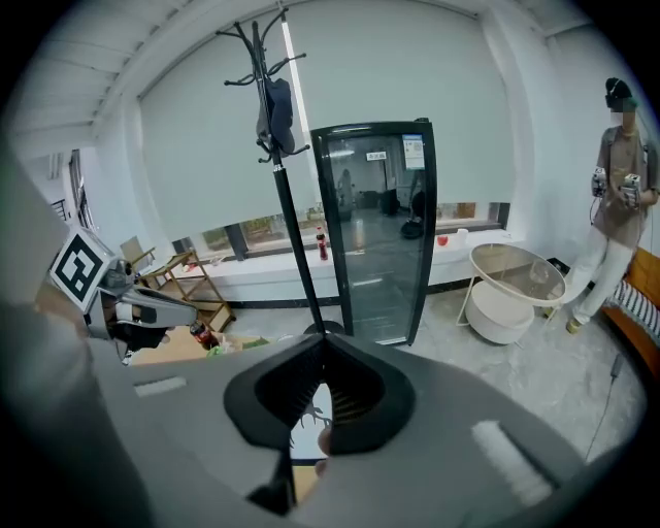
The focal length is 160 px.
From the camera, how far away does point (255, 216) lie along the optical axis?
42.14 inches

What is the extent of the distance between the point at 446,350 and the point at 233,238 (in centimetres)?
168.8

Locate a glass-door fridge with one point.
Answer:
(376, 232)

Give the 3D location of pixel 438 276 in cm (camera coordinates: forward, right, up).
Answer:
(97.4, 80.3, -14.6)

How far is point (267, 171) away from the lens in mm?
922

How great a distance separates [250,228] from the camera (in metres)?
1.320

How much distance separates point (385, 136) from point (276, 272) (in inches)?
38.15

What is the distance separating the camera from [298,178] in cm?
94.7

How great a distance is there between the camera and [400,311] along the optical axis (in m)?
0.633

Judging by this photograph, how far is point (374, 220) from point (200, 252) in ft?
6.269

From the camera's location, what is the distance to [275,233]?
4.369ft

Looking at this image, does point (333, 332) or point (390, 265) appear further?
point (333, 332)

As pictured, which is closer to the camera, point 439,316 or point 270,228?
point 439,316

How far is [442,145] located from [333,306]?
53.61 inches

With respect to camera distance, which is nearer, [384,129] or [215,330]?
[384,129]

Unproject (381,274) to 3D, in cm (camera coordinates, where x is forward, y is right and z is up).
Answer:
(55.8, 20.1, -6.8)

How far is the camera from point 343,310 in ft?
2.061

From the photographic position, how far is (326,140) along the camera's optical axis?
0.377m
